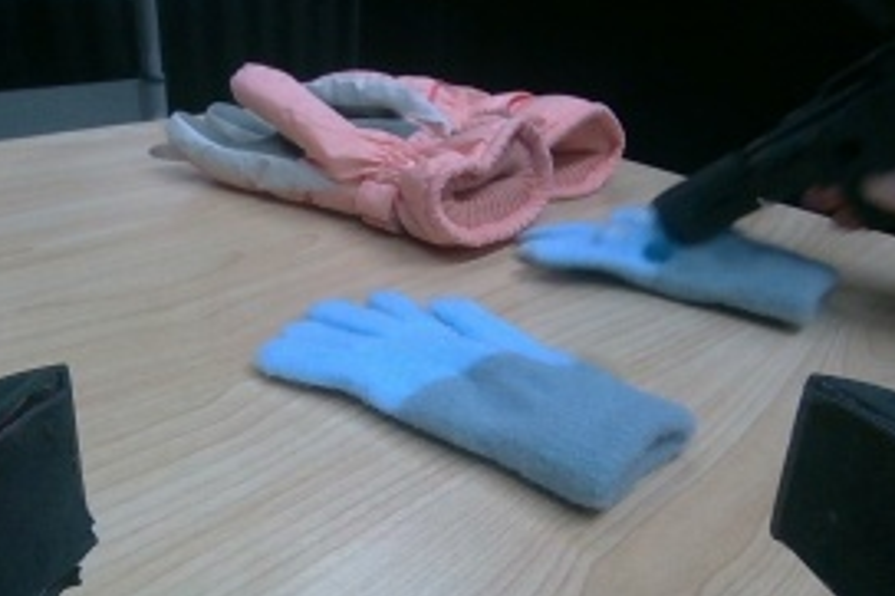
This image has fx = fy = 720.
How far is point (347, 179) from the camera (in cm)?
34.5
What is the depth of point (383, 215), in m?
0.34
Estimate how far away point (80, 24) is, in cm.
143.3
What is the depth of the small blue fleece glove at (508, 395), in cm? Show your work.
Physical span ≈ 12.8 cm
Opposite edges: (311, 312), (662, 461)
Apparent span = √((662 − 311)² + (461 − 312)²) = 381 px
Depth = focal length × physical span / apparent span = 720 × 12.8 / 381 = 24.2 cm
